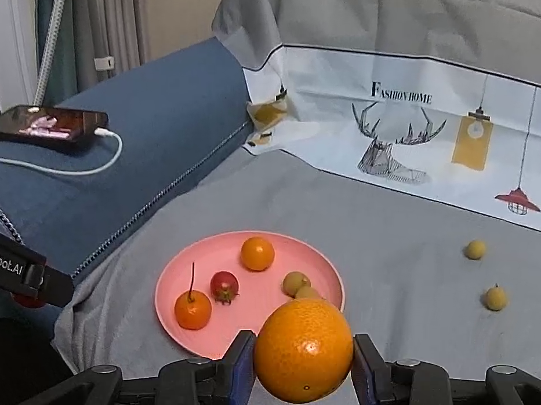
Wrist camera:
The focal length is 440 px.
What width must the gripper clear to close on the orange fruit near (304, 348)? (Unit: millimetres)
Approximately 30 mm.
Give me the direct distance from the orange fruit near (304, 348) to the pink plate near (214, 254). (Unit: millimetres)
Estimated: 408 mm.
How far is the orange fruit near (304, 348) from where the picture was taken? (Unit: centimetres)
I'd estimate 12.3 cm.
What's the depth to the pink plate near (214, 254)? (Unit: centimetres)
51.6 cm or so.
